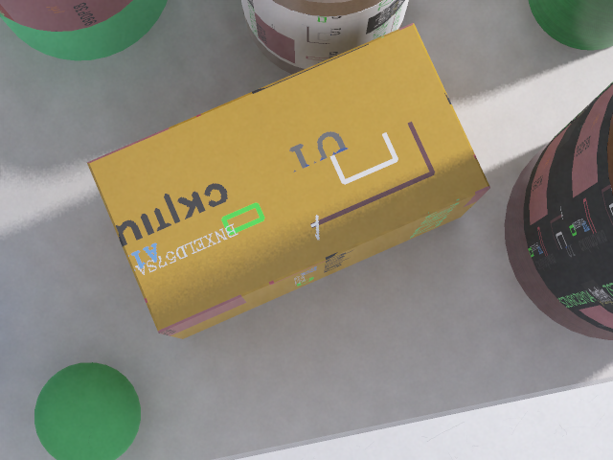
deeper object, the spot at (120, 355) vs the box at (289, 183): the spot at (120, 355)
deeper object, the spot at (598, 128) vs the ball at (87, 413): the ball at (87, 413)
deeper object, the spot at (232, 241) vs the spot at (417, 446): the spot at (417, 446)
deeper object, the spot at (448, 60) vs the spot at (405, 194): the spot at (448, 60)
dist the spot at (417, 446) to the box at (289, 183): 35 inches
